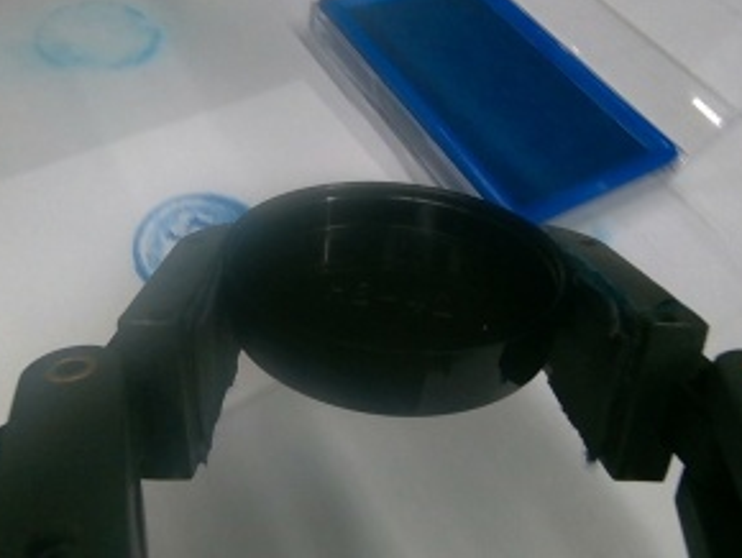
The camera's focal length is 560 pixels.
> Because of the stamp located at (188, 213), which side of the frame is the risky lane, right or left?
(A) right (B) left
(B) left
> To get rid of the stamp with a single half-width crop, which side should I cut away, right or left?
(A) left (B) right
(A) left
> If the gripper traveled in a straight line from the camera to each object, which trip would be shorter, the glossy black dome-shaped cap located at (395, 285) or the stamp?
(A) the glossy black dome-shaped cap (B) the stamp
(A) the glossy black dome-shaped cap
